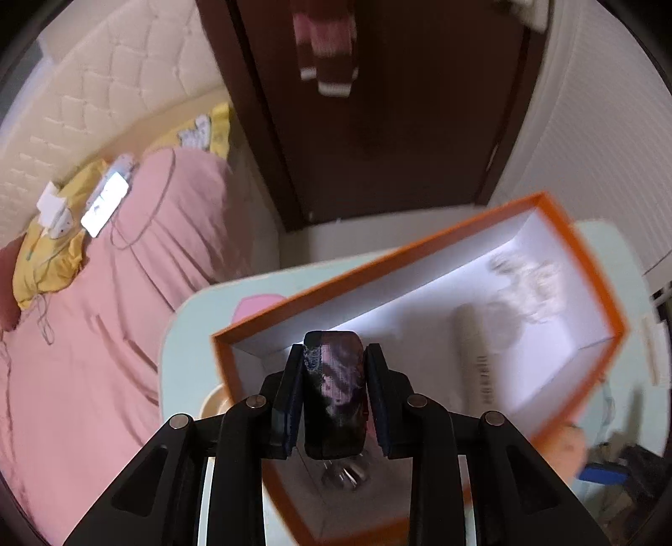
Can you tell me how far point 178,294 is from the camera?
307 mm

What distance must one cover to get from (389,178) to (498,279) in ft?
2.143

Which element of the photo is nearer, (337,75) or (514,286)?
(514,286)

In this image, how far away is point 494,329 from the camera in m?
0.159

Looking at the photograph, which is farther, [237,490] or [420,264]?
[420,264]

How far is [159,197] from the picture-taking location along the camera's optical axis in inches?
14.28

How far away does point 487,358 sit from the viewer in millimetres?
149

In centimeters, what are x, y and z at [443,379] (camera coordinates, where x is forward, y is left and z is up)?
(15.2, -7.1, -6.2)

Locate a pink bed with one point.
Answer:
(105, 336)

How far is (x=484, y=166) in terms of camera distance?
0.694m

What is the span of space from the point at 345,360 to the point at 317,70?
48.8 cm

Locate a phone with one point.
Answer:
[104,206]

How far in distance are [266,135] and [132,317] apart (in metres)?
0.498

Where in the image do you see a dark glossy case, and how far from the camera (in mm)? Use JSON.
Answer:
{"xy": [335, 391], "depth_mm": 97}

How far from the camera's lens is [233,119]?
0.470 meters

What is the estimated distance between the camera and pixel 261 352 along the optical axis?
0.151 meters

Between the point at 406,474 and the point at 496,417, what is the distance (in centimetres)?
10.1

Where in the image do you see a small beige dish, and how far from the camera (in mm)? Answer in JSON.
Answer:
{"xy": [212, 403], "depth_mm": 162}

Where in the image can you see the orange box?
(588,269)

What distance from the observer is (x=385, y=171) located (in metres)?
0.711

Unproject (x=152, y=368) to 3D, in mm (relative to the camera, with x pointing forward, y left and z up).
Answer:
(257, 233, -106)

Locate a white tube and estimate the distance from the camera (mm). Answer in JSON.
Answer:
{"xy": [475, 353], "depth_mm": 152}

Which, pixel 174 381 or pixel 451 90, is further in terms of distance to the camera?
pixel 451 90
